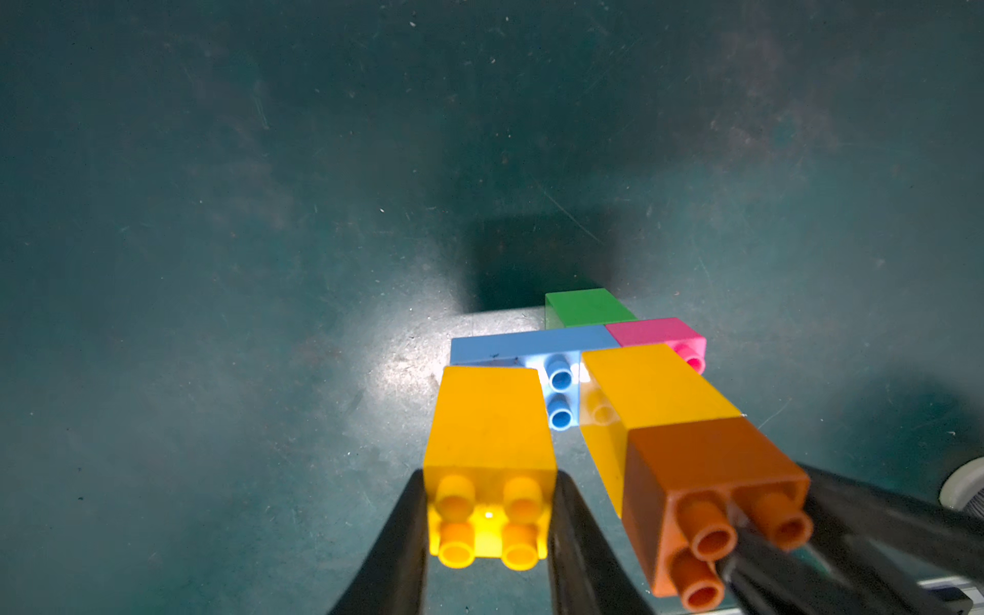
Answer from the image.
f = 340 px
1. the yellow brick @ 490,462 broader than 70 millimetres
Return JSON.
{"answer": false}
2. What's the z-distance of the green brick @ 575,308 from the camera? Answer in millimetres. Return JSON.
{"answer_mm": 157}
